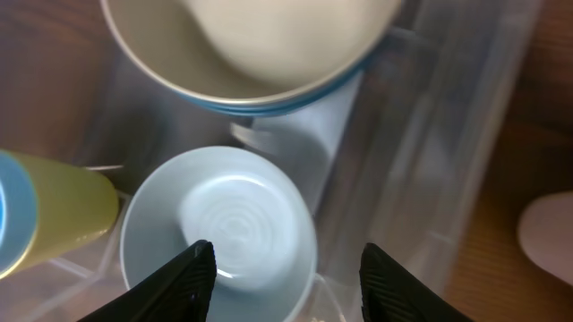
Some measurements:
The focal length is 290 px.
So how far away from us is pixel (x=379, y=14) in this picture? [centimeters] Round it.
Around 15 cm.
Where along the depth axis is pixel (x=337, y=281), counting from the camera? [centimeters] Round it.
Around 23 cm.
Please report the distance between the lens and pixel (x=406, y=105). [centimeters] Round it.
Around 24 cm.
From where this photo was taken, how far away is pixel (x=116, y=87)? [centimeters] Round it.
Around 26 cm.
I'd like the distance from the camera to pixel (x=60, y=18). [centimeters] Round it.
Around 27 cm.
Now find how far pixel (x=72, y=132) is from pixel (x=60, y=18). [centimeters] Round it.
Around 11 cm.
